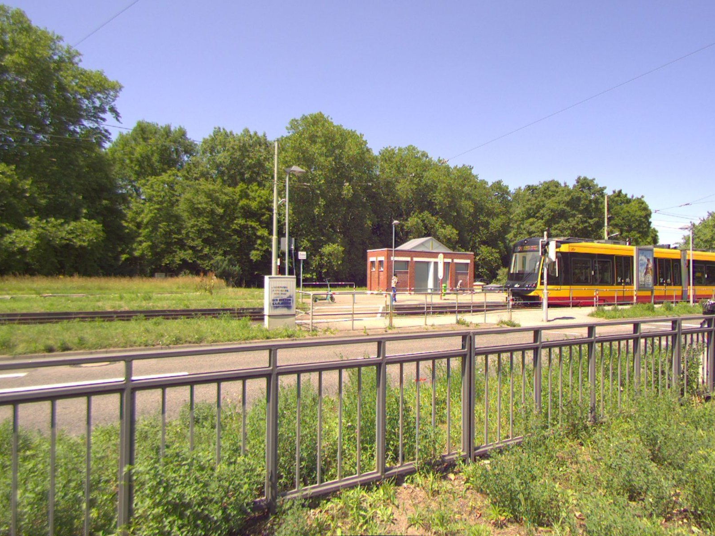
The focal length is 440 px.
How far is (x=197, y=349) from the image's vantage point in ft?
31.7

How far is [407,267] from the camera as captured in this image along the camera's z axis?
33.4 m

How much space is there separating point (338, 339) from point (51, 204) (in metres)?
39.5

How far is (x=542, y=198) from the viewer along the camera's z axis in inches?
2499

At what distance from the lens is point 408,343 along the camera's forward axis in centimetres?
1017

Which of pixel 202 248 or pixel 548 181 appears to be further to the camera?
pixel 548 181

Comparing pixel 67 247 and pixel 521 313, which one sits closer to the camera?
pixel 521 313

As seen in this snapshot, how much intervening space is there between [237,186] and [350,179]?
15161mm

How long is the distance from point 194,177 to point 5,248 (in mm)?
20743

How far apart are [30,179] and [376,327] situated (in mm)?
37866

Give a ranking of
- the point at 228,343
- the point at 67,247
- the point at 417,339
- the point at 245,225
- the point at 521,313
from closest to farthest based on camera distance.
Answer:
the point at 228,343 < the point at 417,339 < the point at 521,313 < the point at 67,247 < the point at 245,225

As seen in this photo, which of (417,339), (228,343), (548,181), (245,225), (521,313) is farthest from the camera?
(548,181)

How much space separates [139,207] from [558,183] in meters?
59.8

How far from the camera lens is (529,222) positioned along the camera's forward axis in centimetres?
6173

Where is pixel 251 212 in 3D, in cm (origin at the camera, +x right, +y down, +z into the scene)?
(-1258, -636, 5323)

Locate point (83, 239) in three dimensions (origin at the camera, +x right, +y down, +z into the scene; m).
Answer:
(-22.49, -2.25, 37.50)

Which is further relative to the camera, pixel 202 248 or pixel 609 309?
pixel 202 248

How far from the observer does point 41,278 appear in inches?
1229

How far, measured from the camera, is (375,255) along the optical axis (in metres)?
33.6

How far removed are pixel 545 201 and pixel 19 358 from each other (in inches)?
2407

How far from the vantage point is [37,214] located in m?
41.3

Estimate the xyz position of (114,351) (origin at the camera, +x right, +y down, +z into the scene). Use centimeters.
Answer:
(-490, 163, 918)

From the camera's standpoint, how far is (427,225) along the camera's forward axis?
6849 centimetres
